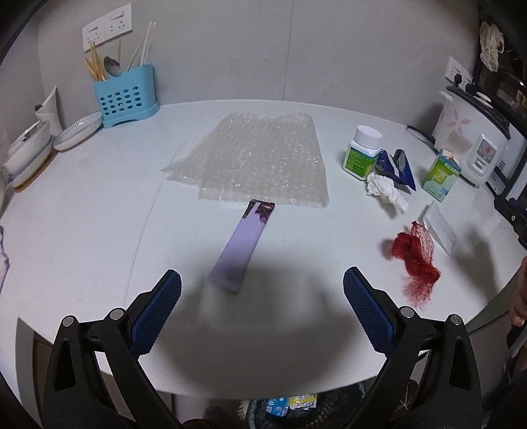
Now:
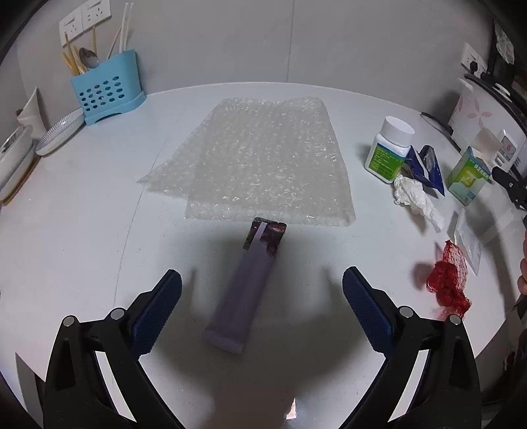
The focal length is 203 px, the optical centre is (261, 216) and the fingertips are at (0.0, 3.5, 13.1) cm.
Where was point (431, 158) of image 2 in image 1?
[402, 160]
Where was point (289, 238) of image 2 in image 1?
[277, 213]
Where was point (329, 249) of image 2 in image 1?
[308, 223]
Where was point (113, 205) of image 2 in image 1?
[138, 188]
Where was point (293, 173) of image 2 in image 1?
[282, 169]
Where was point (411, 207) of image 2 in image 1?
[381, 197]
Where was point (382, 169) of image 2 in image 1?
[356, 168]
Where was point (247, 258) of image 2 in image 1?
[244, 224]
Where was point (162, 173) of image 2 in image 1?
[180, 166]
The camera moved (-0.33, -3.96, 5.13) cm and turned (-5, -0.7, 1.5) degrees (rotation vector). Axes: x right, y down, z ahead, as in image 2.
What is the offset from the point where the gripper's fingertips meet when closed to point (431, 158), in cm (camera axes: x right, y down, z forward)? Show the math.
In image 1: (402, 160)
Lens distortion: too large to triangulate
Depth by eye ≈ 19.0 cm
Right of the camera ≈ 22.5 cm
Down from the camera ≈ -7.7 cm
Offset = (right, down, depth) − fingertips = (22.5, -7.7, 19.0) − (0.0, 3.5, 13.1) = (22.5, -11.2, 5.9) cm
If I closed now, would that point be between the fingertips? no
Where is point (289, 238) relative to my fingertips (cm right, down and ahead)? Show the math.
In image 1: (277, 213)
Lens distortion: small
Without the rotation = (277, 213) rotated by (5, 0.7, -1.5) degrees = (279, 195)
Disparity in y = 195 − 238 = -43 px
Pixels from centre = 195 − 216 = -21 px
Depth = (focal length × move down − pixels from centre × move ahead) / disparity = (203 × (-3.96) − (-21) × 5.13) / (-43) = (-803.88 − (-107.73)) / (-43) = -696.15 / (-43) = 16.2 cm
Right of the camera = (x − centre x) × depth / focal length = (289 − 261) × 16.2 / 203 = 2.2 cm
Down from the camera = (y − centre y) × depth / focal length = (238 − 216) × 16.2 / 203 = 1.8 cm
Offset = (right, down, depth) − fingertips = (2.2, 1.8, 16.2) − (0.0, 3.5, 13.1) = (2.2, -1.7, 3.1) cm
If I closed now, would that point be between the fingertips? no
